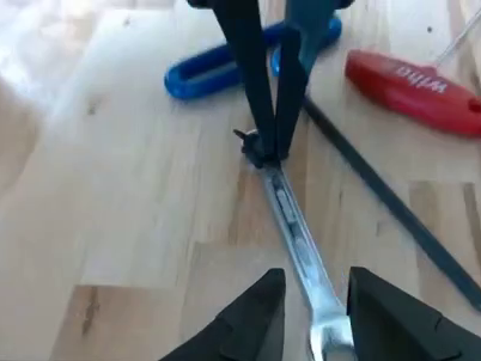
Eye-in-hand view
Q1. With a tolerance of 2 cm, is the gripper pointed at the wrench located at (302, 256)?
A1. Yes

